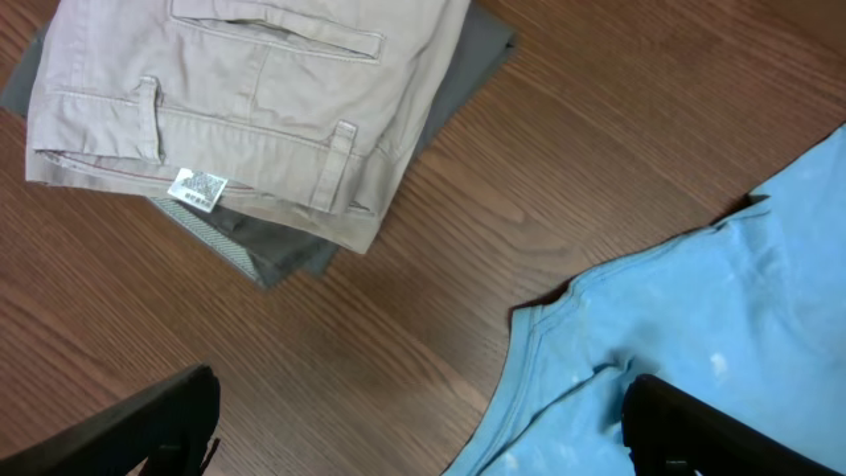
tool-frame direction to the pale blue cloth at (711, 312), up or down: down
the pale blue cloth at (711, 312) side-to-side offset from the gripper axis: right by 21 centimeters
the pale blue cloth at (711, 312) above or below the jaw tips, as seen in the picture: above
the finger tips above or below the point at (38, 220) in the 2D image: below
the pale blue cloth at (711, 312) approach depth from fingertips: 18 centimeters
